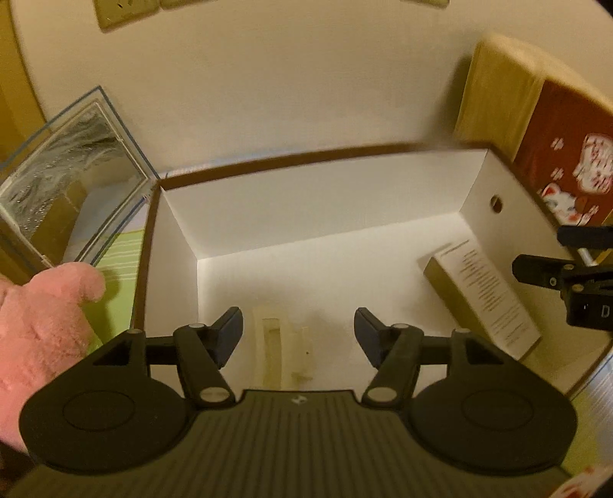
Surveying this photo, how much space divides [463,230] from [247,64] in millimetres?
348

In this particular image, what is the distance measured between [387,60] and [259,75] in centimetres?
18.2

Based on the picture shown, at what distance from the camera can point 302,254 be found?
0.998 ft

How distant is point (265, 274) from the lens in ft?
0.955

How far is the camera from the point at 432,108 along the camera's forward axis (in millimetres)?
404

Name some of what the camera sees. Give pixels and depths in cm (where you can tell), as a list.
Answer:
- pink plush (42,330)
- clear plastic case (73,180)
- open white box (326,199): 27.0 cm
- green striped mat (119,261): 30.4 cm

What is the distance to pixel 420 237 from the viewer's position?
0.315m

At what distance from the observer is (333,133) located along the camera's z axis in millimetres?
422

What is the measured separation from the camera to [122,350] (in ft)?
0.252

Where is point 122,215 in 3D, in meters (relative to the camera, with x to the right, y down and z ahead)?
(-0.235, -0.037, 0.328)

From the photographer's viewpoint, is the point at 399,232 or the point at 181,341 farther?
the point at 399,232

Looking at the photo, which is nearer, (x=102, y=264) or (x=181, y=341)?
(x=181, y=341)

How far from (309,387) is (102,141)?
367 mm

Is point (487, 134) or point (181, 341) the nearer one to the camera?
point (181, 341)

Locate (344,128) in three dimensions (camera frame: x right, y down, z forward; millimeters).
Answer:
(72, -180, 416)

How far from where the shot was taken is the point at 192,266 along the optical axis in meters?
0.276

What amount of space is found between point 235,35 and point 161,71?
0.105 m

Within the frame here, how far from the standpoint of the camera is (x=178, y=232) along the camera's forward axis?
24.6 centimetres
